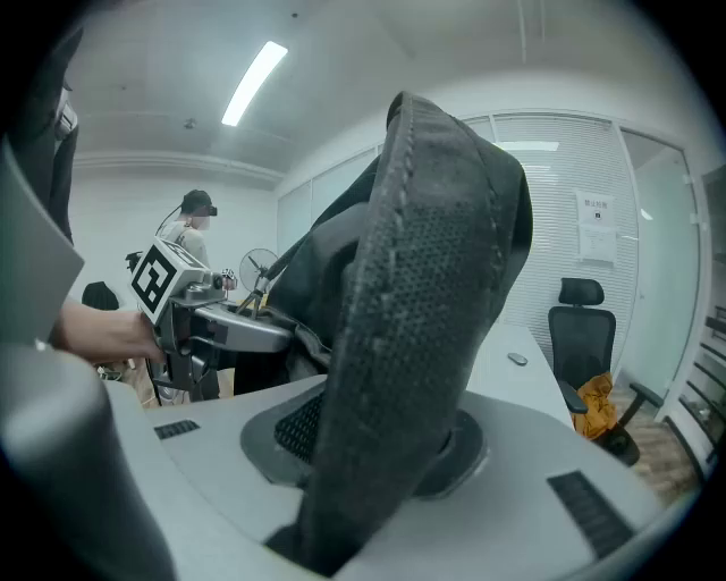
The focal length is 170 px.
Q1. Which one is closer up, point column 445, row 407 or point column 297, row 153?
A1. point column 445, row 407

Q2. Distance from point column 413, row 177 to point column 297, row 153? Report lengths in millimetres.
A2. 3200

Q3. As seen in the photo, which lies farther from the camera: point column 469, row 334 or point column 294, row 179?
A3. point column 294, row 179

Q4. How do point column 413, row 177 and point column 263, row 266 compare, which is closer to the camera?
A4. point column 413, row 177

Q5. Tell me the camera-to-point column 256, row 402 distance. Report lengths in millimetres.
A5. 61

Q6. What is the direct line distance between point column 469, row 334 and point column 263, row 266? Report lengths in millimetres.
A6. 3023

